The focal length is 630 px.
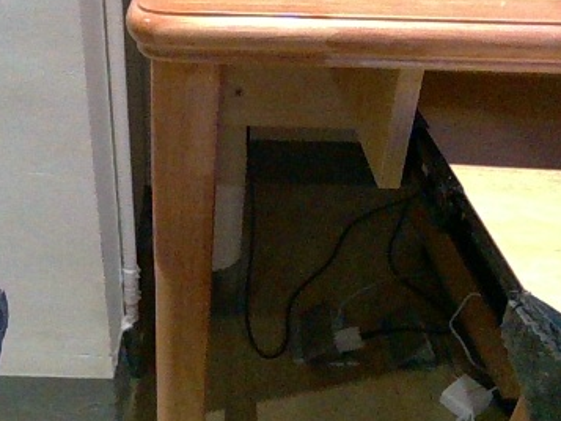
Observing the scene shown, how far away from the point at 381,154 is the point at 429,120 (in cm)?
3.9

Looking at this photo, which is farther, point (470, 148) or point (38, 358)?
point (38, 358)

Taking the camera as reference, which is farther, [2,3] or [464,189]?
[2,3]

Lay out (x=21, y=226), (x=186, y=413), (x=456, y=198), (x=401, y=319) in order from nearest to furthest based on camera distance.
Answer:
(x=456, y=198) < (x=186, y=413) < (x=21, y=226) < (x=401, y=319)

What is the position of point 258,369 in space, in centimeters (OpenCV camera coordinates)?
(-4.0, 27.0, 108.5)

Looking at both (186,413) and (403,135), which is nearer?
(403,135)

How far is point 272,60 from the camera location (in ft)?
1.03

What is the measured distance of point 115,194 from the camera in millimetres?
791

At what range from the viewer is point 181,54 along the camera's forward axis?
12.15 inches

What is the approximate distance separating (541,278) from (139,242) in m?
0.84

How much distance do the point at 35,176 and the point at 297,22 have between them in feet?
1.58

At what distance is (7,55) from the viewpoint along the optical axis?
604mm

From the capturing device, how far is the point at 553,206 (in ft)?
1.05

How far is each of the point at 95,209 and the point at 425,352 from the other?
0.68 meters

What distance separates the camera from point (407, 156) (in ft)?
1.22

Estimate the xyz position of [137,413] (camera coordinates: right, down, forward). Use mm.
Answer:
(-224, 318, 975)

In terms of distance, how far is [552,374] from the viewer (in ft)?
0.31

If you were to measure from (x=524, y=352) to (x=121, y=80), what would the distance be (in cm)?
67.0

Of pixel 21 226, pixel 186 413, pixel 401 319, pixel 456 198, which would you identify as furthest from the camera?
pixel 401 319

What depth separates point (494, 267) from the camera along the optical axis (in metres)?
0.28

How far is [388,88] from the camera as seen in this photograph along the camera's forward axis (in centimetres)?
36.0

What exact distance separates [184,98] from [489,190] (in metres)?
0.16

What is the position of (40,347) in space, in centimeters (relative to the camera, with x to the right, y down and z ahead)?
(-33.2, 19.1, 84.2)
